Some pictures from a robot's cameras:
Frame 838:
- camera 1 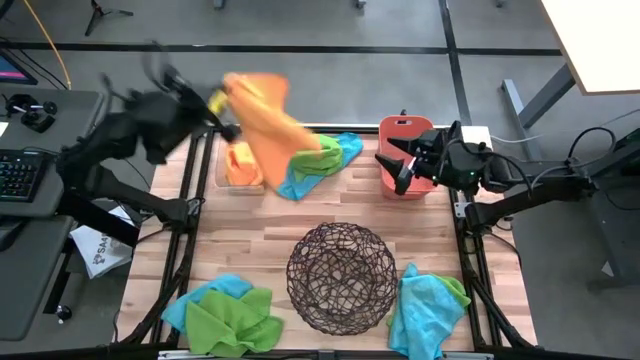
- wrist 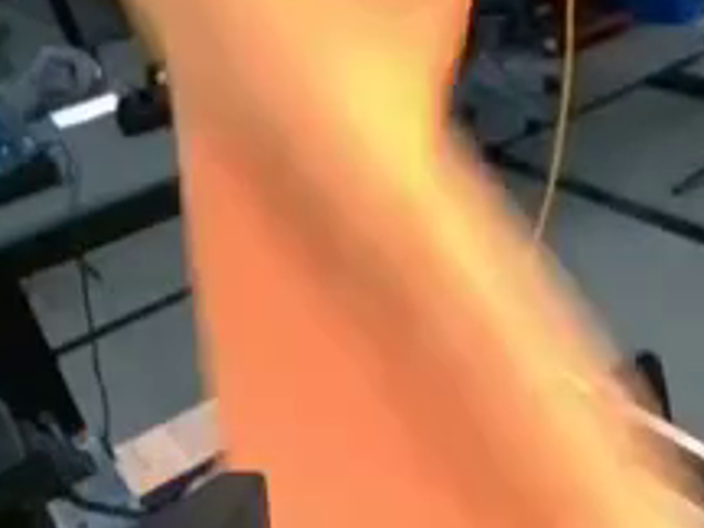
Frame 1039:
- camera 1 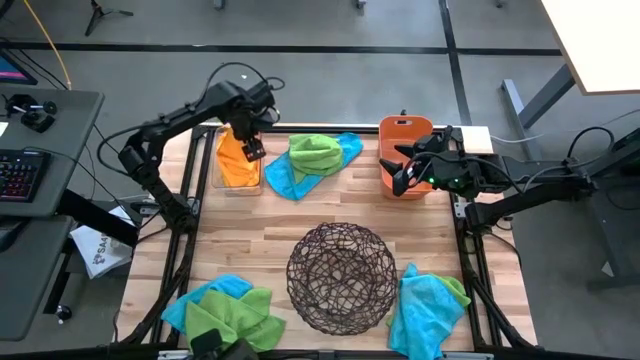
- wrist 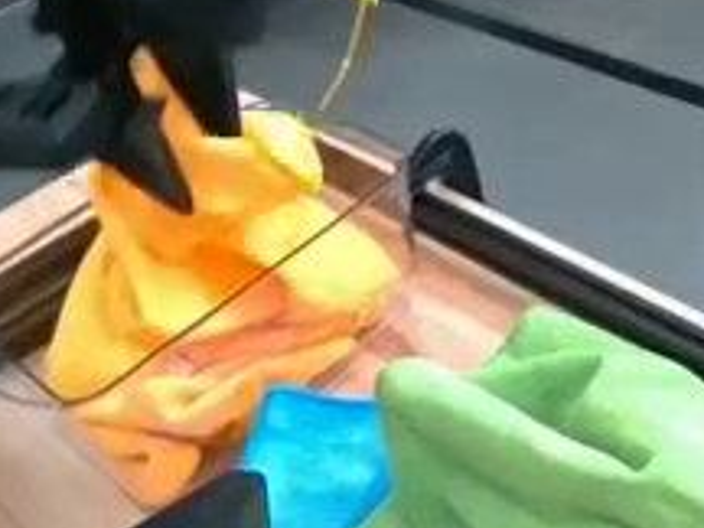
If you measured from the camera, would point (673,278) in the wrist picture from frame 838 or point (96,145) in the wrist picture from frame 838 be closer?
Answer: Pretty sure it's point (96,145) in the wrist picture from frame 838.
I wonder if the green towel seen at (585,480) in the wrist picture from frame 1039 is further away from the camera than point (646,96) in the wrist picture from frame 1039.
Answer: No
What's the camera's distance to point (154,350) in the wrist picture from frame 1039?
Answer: I'd estimate 56cm.
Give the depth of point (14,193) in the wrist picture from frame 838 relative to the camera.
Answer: Roughly 108cm from the viewpoint.
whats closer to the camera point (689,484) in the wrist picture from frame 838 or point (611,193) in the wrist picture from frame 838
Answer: point (689,484) in the wrist picture from frame 838
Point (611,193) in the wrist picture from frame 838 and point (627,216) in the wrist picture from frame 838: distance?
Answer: About 17cm, straight-line.
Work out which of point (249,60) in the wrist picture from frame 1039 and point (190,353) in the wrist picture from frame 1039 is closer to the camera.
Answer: The closer one is point (190,353) in the wrist picture from frame 1039.
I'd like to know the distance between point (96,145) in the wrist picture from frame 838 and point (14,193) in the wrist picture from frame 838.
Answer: Close to 13cm.
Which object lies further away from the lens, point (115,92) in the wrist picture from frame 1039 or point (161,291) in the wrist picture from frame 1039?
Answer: That would be point (161,291) in the wrist picture from frame 1039.
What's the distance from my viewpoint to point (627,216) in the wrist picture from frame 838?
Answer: It's 300cm away.
